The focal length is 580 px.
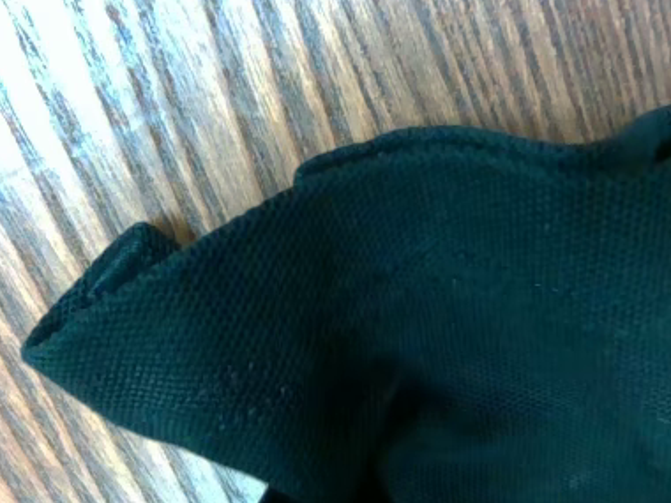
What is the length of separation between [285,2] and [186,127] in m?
0.020

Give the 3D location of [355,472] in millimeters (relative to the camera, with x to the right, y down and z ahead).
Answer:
(3, 31, 79)

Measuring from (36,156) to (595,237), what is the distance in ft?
0.246

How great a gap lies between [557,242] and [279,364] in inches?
1.56

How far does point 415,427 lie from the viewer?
3.45 inches

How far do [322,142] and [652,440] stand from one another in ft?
0.224

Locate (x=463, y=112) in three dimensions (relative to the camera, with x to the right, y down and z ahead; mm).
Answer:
(16, -18, 75)

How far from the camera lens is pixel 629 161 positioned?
72 millimetres

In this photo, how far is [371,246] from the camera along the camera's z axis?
0.077 meters

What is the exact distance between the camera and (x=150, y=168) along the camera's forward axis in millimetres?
78

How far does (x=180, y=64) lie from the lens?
0.240 ft

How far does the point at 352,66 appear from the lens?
0.239 feet

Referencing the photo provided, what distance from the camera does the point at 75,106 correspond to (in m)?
0.075

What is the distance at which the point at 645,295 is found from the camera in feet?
0.250

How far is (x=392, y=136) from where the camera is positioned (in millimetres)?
75

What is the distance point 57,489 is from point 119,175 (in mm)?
60

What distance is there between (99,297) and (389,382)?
4.3cm

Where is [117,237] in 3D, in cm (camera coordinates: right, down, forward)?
(-3.1, -0.2, 8.2)
